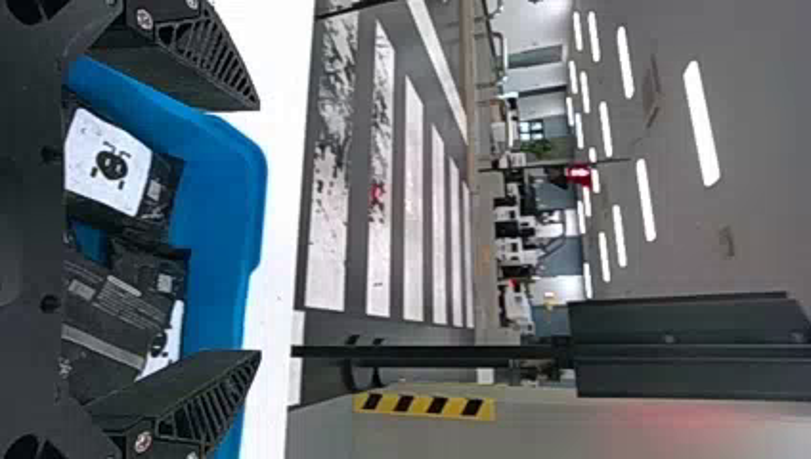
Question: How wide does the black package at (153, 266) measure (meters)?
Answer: roughly 0.036 meters

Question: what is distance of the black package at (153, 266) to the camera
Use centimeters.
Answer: roughly 33.1 centimeters

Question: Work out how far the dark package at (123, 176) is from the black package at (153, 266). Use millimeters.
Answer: roughly 77 millimeters

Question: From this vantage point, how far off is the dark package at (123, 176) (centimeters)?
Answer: roughly 29.6 centimeters

